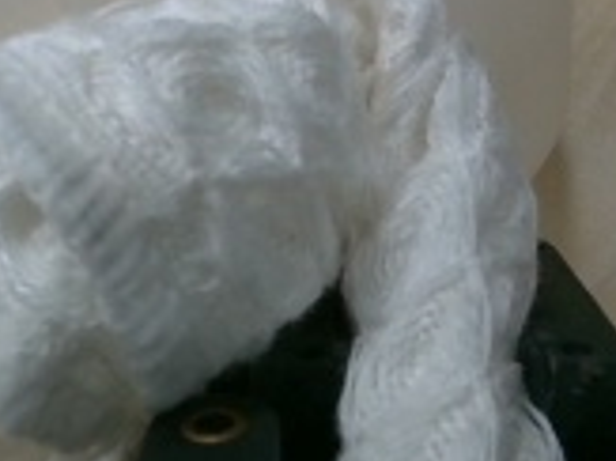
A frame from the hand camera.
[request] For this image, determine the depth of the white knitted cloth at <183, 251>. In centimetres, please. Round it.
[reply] 7 centimetres
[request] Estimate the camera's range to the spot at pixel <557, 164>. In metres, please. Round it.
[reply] 0.20 metres
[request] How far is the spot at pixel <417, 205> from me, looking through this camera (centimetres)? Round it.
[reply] 8 centimetres
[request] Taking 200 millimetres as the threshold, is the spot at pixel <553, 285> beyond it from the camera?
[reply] No
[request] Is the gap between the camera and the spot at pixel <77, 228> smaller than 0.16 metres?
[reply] Yes
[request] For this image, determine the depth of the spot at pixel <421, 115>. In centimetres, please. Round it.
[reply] 8 centimetres
